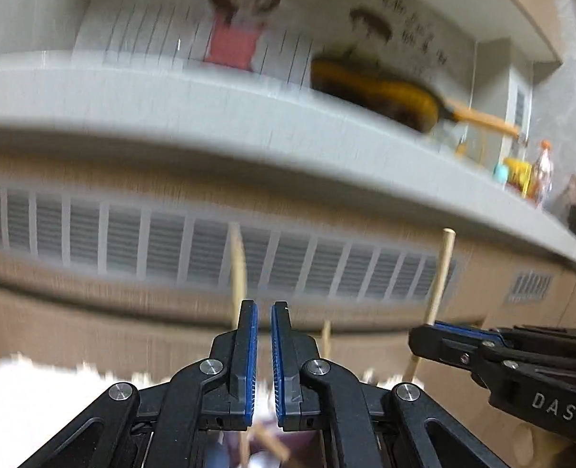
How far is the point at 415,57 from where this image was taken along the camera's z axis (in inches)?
32.03

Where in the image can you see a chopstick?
(238, 271)

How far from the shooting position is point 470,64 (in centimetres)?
88.0

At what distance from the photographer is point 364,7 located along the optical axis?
713 millimetres

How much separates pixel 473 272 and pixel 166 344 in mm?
412

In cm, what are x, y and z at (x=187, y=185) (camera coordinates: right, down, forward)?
(-8.0, -3.9, 22.0)

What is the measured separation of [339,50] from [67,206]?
2.748 feet

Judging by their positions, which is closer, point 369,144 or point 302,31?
point 369,144

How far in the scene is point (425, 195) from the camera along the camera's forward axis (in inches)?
10.30

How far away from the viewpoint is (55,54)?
0.450 meters

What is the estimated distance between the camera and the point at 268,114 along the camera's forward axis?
0.197 metres

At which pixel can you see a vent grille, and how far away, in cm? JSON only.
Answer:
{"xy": [166, 243], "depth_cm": 23.0}

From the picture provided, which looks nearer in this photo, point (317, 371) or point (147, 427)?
point (147, 427)

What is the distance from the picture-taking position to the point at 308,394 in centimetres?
7.8

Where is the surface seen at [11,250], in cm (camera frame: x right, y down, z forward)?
(-26.0, 1.7, 18.4)

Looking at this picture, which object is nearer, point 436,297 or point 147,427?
point 147,427

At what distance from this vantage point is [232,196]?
0.234m

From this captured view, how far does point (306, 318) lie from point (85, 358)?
0.250 m

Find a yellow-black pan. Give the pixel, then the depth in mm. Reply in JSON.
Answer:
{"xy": [380, 95], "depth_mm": 451}

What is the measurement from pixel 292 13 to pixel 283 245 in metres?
0.768
